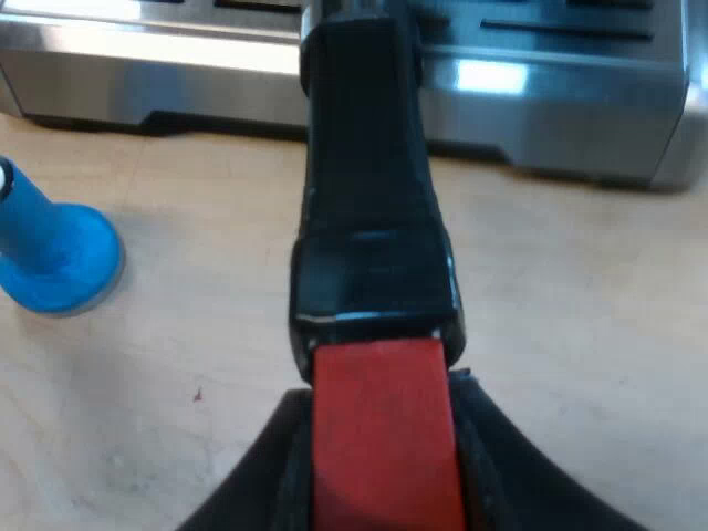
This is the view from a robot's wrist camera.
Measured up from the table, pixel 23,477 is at 0 inches.
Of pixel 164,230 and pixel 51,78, pixel 164,230 is lower.
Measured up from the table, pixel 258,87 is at 2 inches.
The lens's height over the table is 10 inches.
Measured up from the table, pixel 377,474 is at 7 inches.
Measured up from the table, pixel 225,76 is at 2 inches.
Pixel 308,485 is 7 inches above the table.
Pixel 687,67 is 2 inches above the table.
